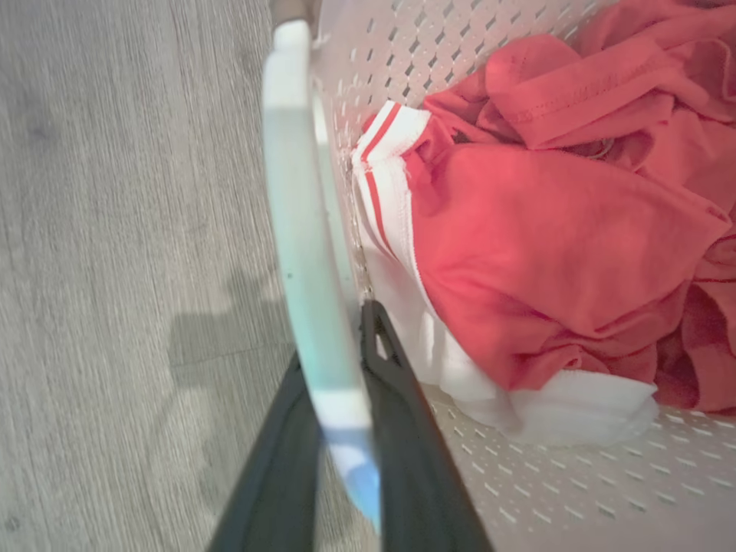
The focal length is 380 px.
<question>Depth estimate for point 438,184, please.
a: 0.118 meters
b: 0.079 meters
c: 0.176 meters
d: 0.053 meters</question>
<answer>c</answer>
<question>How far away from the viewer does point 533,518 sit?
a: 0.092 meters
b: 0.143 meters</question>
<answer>b</answer>
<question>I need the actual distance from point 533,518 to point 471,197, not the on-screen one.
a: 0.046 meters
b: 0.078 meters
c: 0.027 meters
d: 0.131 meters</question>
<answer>d</answer>
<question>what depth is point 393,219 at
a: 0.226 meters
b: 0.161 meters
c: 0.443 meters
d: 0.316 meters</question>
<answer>b</answer>
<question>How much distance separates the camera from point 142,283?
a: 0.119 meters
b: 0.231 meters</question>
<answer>b</answer>
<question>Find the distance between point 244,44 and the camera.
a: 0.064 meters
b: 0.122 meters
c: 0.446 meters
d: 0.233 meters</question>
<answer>d</answer>
